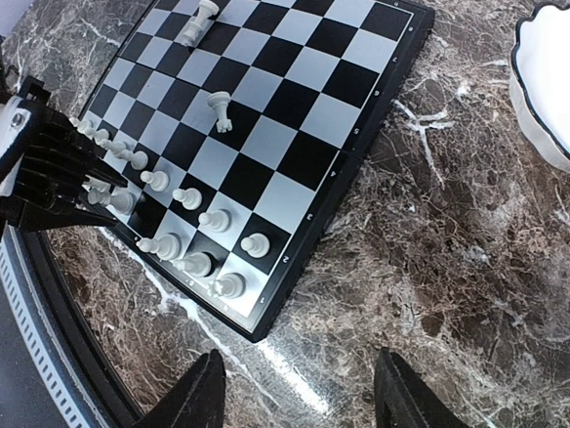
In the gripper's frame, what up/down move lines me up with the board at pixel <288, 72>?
0.070 meters up
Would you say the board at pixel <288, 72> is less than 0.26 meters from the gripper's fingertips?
yes
